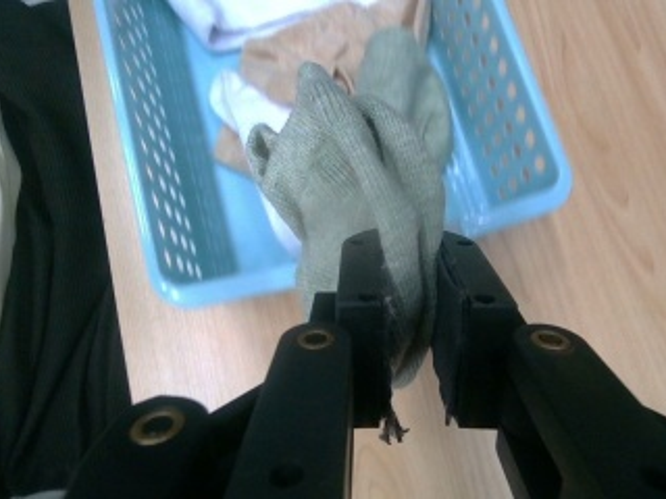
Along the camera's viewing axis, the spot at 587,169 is 31.3 cm out.
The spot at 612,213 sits 30.7 cm from the camera.
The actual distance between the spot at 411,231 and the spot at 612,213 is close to 27.6 cm.
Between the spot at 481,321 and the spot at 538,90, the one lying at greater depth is the spot at 538,90.
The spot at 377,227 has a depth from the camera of 10.3 cm.
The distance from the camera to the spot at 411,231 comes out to 9.9 cm.
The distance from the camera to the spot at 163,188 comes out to 24.5 cm.
